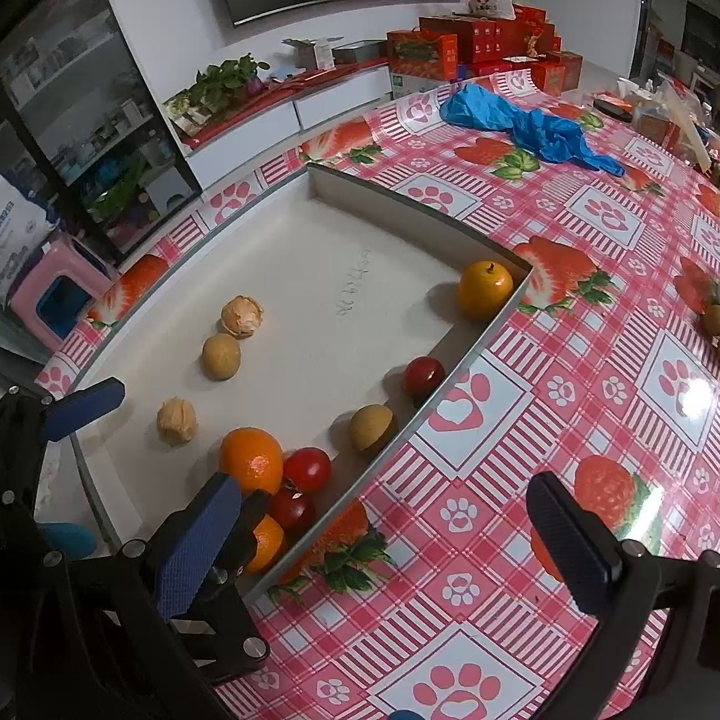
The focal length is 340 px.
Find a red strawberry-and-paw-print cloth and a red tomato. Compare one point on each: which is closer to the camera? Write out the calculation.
Red strawberry-and-paw-print cloth: at (601, 383), depth ≈ 18.2 cm
Red tomato: at (308, 466), depth ≈ 16.0 cm
Depths: 16.0 < 18.2
Answer: red tomato
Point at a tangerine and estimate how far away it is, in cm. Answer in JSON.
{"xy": [250, 451], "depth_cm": 15.1}
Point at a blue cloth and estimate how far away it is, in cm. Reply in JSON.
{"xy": [555, 138], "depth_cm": 27.6}
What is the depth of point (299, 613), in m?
0.148
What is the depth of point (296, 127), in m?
1.248
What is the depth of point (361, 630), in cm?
14.2
